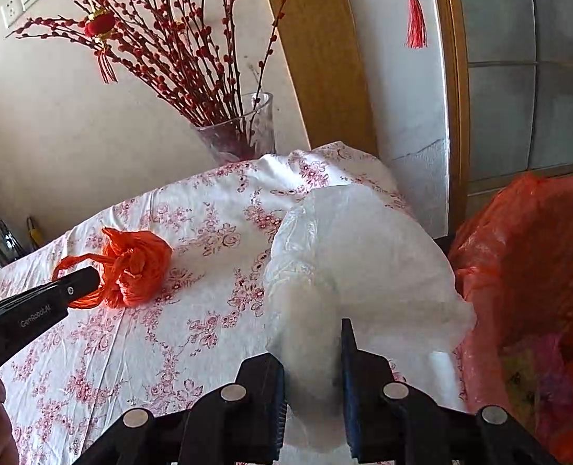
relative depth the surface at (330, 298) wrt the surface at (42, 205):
-77.7 centimeters
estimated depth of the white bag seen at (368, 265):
11.8 centimeters
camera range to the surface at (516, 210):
18.0 centimeters
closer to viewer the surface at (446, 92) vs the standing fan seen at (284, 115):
standing fan not found
